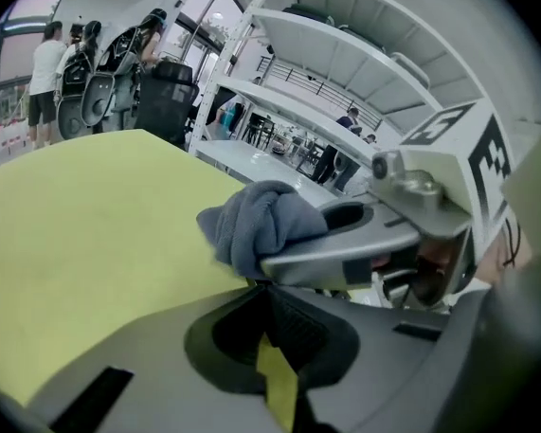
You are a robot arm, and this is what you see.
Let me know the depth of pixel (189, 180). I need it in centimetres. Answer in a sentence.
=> Pixel (189, 180) sits 21.7 cm from the camera.
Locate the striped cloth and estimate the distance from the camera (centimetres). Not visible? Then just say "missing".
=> missing
